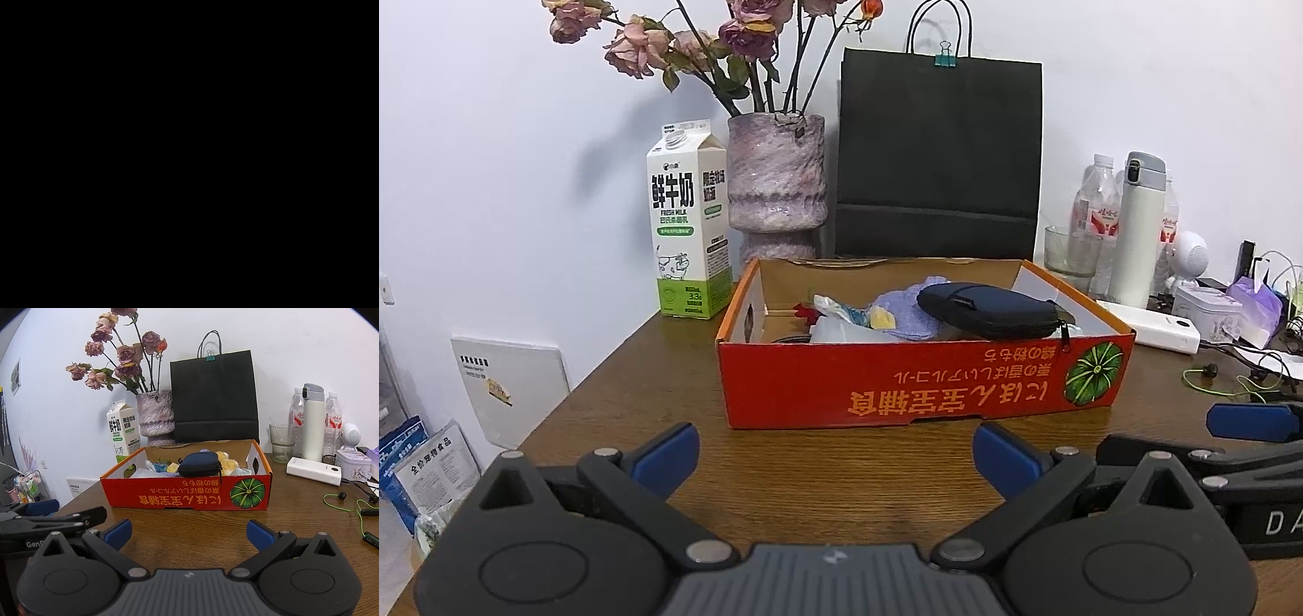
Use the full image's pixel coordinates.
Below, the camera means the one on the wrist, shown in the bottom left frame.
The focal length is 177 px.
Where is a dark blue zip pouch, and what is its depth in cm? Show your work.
Position in the image: (200, 464)
Edges: (180, 462), (222, 467)
Size in the image = √((222 − 180)² + (467 − 462)²) = 42 px
Real size ≈ 7.1 cm
Distance from the camera = focal length × real size ÷ size in the image = 177 × 7.1 ÷ 42 = 29.9 cm
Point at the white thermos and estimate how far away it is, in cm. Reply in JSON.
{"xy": [313, 421], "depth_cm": 35.8}
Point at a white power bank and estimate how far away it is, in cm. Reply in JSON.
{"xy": [313, 470], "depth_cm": 34.6}
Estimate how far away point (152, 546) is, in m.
0.247
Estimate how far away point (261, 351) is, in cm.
42.9
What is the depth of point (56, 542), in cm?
6.5
